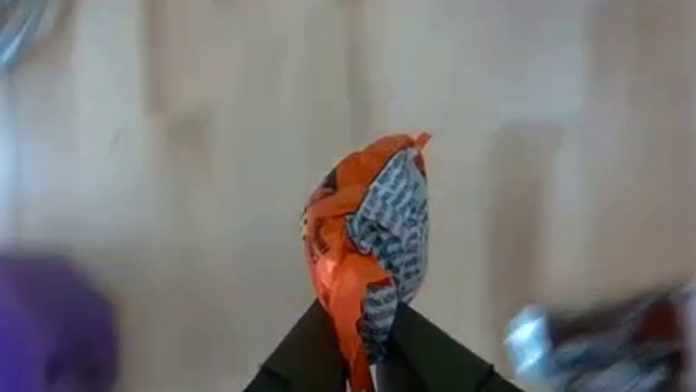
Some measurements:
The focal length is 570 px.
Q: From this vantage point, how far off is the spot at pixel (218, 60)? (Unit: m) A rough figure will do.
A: 0.29
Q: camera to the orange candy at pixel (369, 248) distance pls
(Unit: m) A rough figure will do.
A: 0.10
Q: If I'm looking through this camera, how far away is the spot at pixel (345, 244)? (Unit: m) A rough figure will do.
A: 0.10
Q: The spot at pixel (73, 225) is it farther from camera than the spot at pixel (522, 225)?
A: Yep.
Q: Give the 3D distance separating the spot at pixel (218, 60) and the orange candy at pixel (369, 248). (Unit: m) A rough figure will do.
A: 0.22
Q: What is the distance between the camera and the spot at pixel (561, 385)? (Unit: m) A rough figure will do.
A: 0.24
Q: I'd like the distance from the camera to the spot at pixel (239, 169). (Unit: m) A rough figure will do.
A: 0.29
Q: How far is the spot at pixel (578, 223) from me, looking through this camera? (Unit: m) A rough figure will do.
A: 0.25
